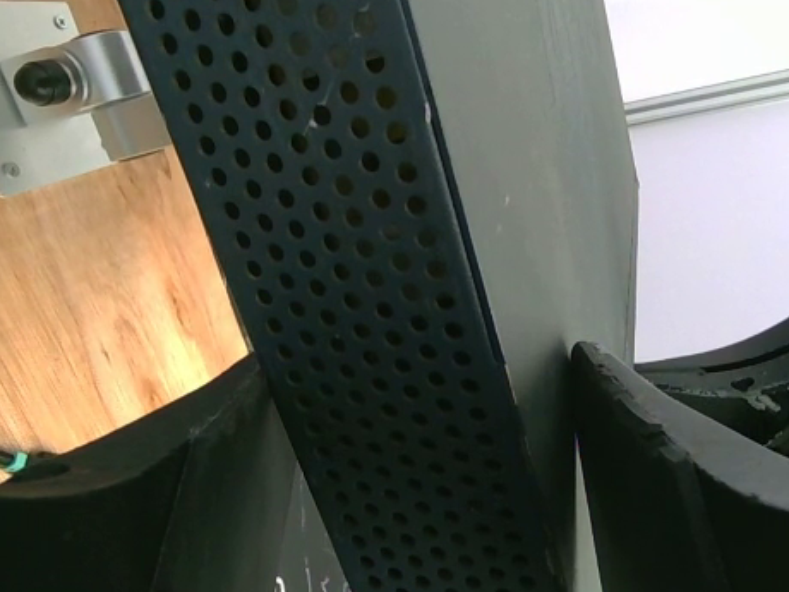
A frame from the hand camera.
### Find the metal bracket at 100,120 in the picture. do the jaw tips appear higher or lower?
lower

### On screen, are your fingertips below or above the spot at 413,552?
above

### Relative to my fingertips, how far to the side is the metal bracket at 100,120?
left by 19.0 centimeters

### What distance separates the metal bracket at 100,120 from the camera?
36.3 centimeters

